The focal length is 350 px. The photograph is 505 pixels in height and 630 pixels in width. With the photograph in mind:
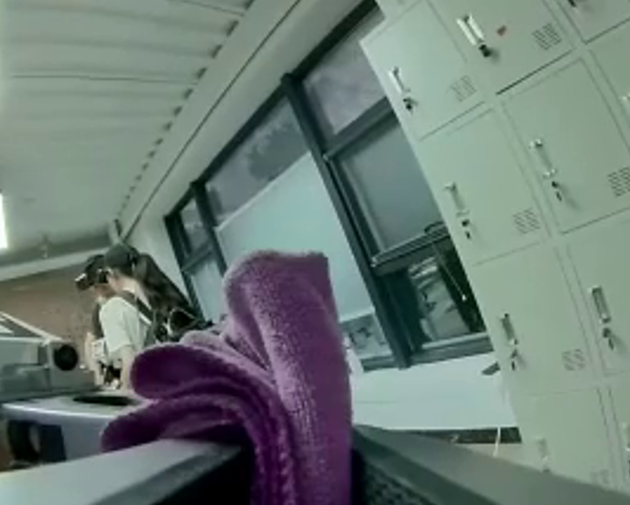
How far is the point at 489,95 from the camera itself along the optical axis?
0.96m

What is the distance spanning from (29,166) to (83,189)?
798 mm

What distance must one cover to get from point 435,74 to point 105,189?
3680 mm

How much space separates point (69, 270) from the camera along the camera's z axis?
403.1cm

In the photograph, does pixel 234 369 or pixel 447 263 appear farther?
pixel 447 263

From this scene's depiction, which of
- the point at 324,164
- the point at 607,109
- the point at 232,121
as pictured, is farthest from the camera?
the point at 232,121

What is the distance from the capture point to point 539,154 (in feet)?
2.98

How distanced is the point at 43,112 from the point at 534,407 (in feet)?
10.76

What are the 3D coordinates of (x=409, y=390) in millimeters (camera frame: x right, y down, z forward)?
(599, 877, 2138)

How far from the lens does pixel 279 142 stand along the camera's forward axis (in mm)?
2781

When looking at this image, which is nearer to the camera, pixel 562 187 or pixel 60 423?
pixel 60 423

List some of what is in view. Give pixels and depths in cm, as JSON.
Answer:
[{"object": "cloth", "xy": [286, 359], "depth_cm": 9.2}]

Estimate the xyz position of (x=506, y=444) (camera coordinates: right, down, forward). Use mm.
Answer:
(992, 999, 1592)

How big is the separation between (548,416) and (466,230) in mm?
684

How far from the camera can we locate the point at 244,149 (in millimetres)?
3099

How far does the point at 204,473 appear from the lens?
72 mm

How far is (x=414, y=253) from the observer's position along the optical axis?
2.15 m

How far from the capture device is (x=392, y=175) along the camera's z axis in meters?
2.17
